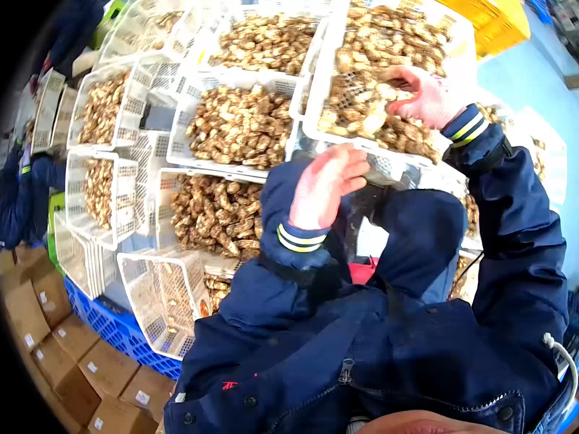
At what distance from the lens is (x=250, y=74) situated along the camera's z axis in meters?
0.668

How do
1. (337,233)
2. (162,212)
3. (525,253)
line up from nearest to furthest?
(525,253) → (337,233) → (162,212)

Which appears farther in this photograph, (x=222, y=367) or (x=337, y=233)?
(x=337, y=233)

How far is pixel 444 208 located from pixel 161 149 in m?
0.939

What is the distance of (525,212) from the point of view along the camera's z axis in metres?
0.151

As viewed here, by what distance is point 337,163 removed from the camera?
27.6cm

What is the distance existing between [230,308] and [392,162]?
671mm

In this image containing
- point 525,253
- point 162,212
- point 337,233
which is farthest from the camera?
point 162,212

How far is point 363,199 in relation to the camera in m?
0.867

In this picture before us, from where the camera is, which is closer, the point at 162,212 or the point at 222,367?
the point at 222,367

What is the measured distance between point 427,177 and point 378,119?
27.03 inches

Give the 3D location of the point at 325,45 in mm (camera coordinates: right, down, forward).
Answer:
(69, -441, 443)

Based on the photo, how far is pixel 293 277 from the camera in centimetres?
29.7

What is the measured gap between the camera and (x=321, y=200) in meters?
0.277

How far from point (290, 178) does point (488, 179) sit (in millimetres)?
305

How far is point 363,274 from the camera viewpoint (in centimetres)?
70.5

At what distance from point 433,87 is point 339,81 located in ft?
1.009

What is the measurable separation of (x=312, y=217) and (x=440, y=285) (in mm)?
332

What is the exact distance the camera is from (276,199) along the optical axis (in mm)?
387

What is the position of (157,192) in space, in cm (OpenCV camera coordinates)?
(-51.8, -9.0, 74.8)

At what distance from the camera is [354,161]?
319mm

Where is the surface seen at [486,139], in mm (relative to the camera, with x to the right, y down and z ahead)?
(226, -95, 172)

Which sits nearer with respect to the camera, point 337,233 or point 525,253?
point 525,253
